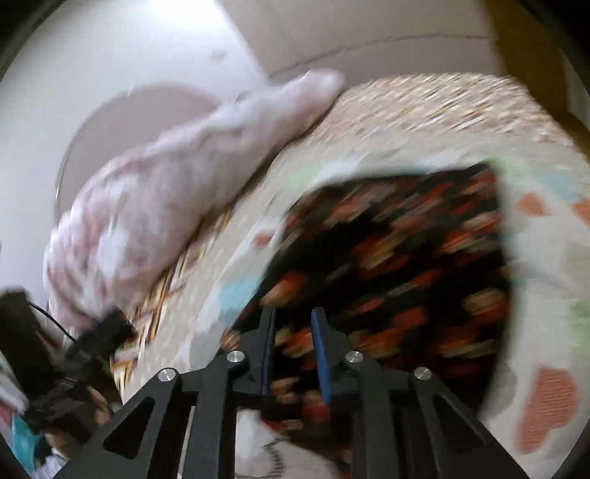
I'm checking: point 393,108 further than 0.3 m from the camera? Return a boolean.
true
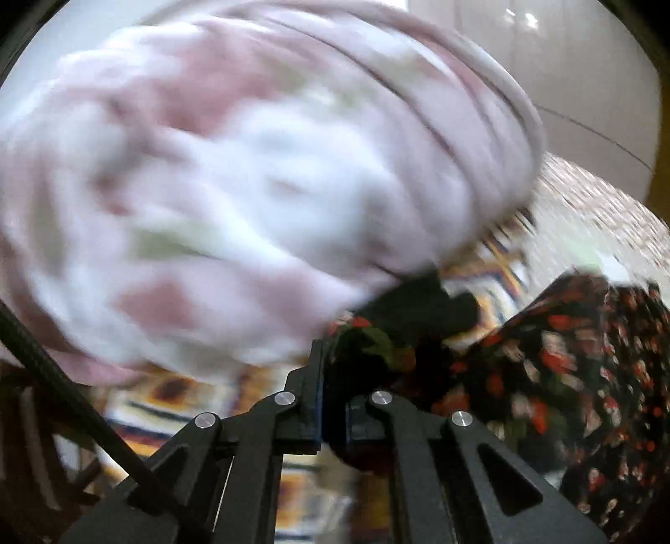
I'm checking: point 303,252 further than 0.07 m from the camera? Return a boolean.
true
